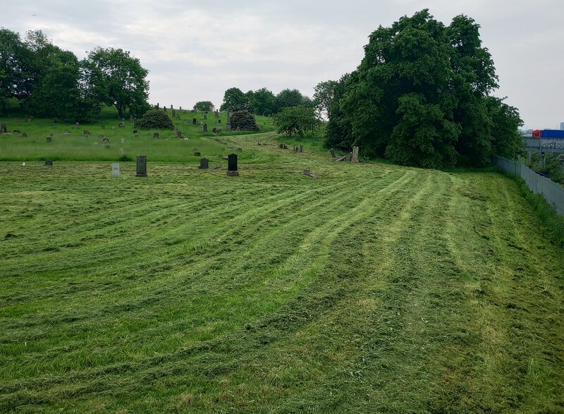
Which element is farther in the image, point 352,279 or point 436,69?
point 436,69

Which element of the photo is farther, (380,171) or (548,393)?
(380,171)

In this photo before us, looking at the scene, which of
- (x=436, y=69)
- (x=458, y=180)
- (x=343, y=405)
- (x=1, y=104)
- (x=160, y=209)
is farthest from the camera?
(x=1, y=104)

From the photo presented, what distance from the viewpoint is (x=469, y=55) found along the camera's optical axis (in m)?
33.5

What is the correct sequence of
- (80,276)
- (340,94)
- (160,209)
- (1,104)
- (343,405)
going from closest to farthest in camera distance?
(343,405) < (80,276) < (160,209) < (340,94) < (1,104)

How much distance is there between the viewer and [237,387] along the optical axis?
414cm

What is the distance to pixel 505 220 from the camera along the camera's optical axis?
13.2 m

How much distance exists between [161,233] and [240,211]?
3.09m

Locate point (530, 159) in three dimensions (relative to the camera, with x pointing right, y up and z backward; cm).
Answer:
(2840, 548, -4653)

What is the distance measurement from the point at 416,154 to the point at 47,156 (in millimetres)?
24809

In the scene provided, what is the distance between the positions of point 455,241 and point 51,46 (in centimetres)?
7854

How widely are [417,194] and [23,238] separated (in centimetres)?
1388

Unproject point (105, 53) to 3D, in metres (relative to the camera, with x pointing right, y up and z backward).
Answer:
(-26.56, 23.01, -61.25)

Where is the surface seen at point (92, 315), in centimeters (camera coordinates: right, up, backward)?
(-258, -148, -555)

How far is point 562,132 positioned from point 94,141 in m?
81.8

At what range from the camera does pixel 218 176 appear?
65.9 ft

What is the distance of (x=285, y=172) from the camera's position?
2220 cm

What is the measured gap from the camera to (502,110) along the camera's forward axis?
3300 centimetres

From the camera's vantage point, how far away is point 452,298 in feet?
21.5

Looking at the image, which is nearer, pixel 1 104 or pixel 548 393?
pixel 548 393

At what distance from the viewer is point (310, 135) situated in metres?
48.2

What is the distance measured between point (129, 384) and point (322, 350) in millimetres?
2166

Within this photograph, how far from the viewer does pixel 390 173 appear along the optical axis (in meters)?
24.2
